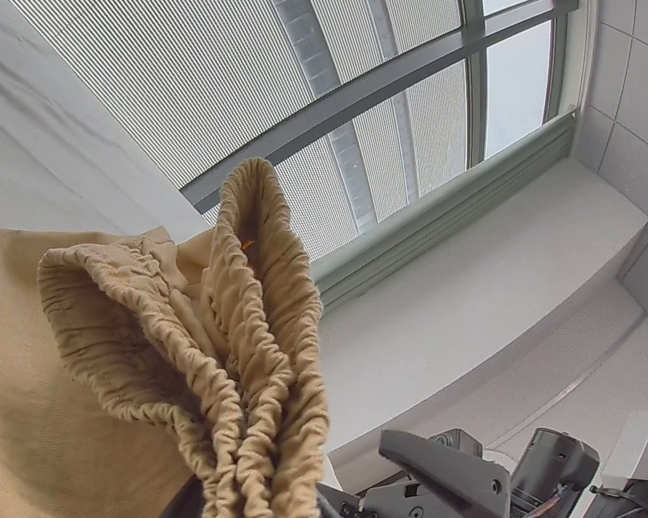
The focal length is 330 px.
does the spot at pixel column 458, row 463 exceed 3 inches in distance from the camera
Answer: yep
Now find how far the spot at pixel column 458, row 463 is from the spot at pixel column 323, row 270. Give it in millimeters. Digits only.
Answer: 1719
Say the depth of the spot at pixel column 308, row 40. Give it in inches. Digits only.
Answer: 48.0
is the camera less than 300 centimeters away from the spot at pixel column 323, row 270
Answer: yep
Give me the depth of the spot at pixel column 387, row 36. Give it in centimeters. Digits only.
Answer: 139.1
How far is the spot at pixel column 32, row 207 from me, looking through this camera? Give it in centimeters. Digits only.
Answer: 26.7
